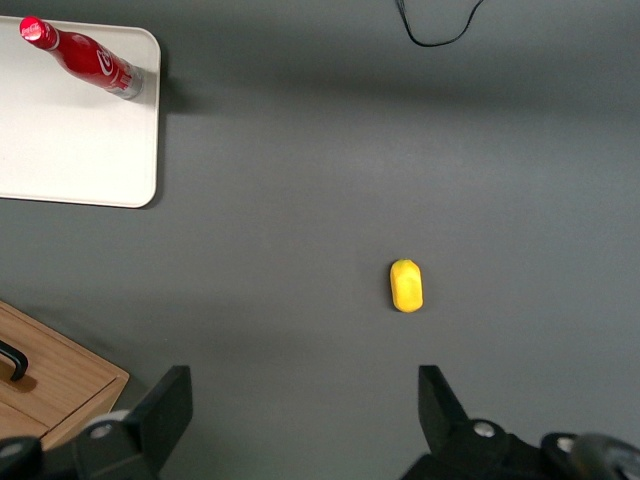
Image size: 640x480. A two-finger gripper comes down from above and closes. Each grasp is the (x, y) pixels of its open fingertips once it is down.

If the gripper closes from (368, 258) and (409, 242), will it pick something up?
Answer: No

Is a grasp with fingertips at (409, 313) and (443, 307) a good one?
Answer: No

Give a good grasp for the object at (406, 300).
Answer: [[383, 287], [423, 282]]

